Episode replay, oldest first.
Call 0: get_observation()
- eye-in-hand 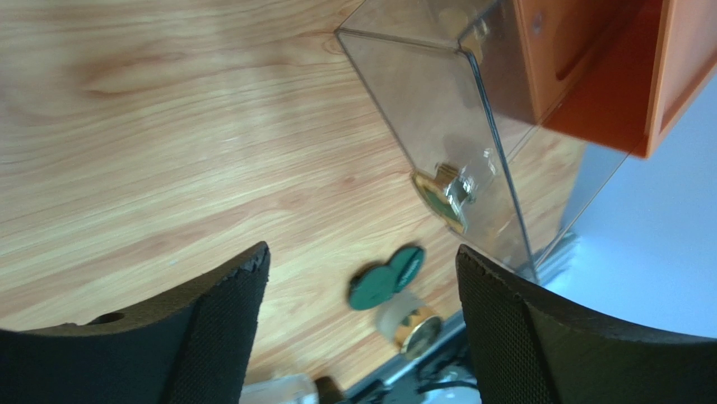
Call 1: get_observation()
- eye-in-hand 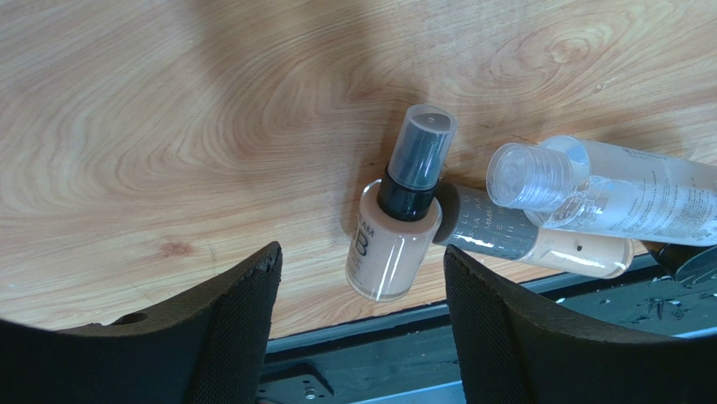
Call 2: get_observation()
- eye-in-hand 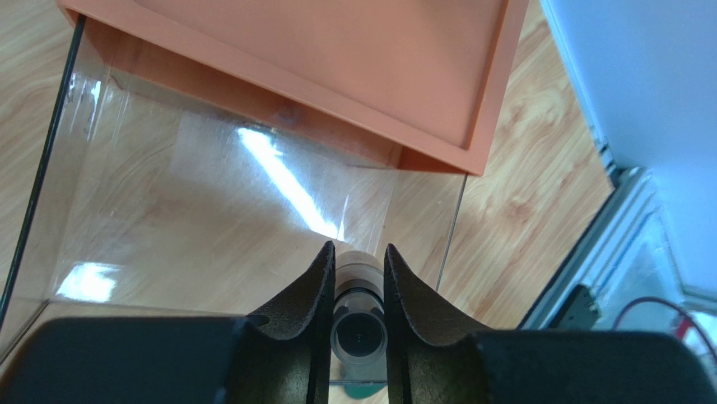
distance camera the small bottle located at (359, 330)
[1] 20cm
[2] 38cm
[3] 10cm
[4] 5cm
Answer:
[3] 10cm
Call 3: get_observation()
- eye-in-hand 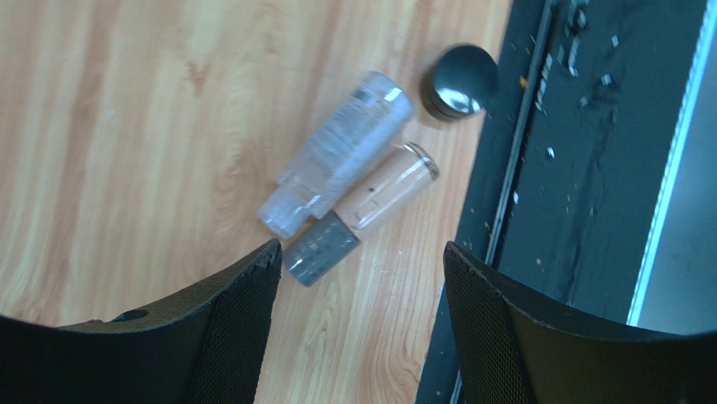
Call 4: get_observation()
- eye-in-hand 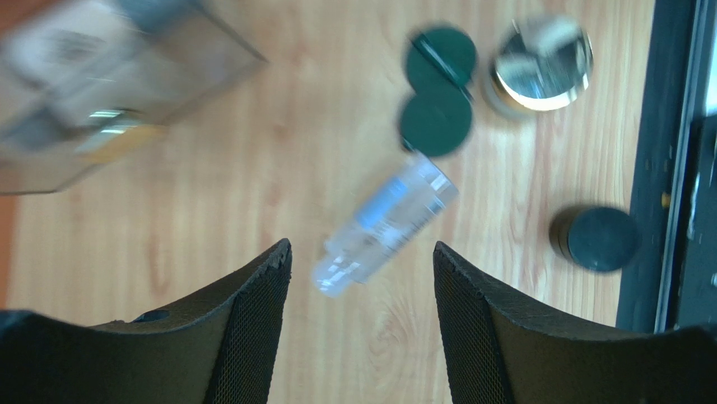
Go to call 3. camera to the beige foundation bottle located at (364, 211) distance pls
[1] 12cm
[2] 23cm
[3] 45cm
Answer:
[2] 23cm
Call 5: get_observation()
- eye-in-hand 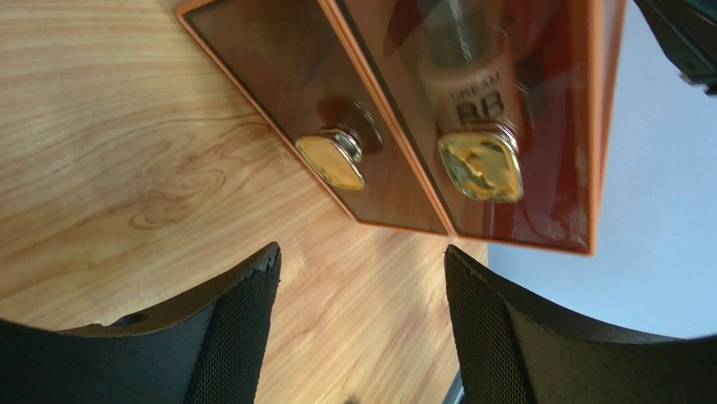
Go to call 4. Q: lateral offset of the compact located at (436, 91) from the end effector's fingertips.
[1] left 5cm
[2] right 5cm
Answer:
[2] right 5cm
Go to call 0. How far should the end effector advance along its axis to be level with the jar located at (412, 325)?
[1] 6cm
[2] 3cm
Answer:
[1] 6cm
